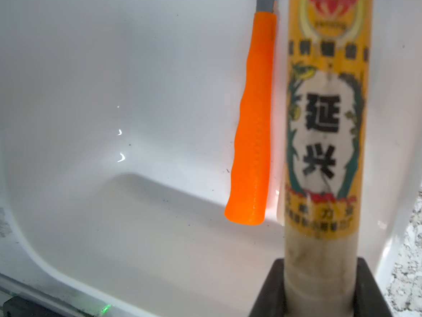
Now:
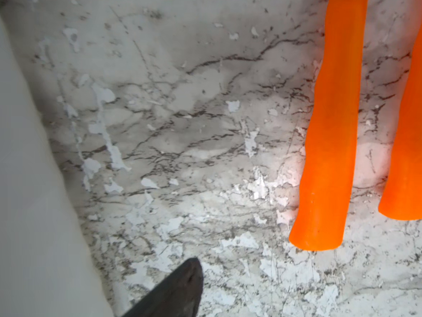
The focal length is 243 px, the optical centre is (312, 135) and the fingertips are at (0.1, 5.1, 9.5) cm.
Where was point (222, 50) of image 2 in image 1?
out of view
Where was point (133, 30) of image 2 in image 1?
out of view
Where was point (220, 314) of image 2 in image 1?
[420, 278]
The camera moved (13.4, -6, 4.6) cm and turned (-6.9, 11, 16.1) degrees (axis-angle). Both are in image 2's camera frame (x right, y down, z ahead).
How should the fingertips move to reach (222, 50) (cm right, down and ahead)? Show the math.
Match in image 1: out of view, so can't triangulate
Estimated depth ~ 11.7 cm
Right of the camera ~ -4.3 cm
Down from the camera ~ -3.8 cm
From the fingertips = (right, down, depth) - fingertips = (-4.3, -3.8, 11.7) - (0.1, 5.1, 9.5) = (-4.4, -8.9, 2.2) cm
Between the fingers? no
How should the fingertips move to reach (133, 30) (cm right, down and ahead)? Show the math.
Match in image 1: out of view, so can't triangulate
Estimated depth ~ 11.1 cm
Right of the camera ~ -8.2 cm
Down from the camera ~ -4.5 cm
From the fingertips = (right, down, depth) - fingertips = (-8.2, -4.5, 11.1) - (0.1, 5.1, 9.5) = (-8.3, -9.6, 1.6) cm
Between the fingers? no
